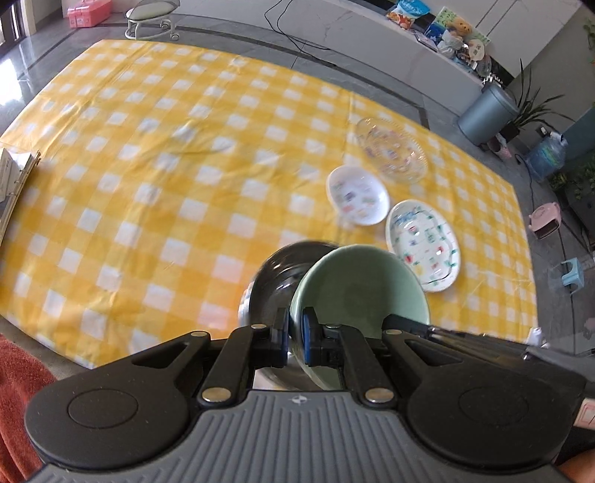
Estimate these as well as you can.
Placing ten identical items end to end, which would make the longer row: ten of the grey bin at (494, 108) or the small white dish at (356, 193)?
the grey bin
Which way does the grey bin at (494, 108) travel if it's shoved inward, toward the photo's middle, left or right?
left
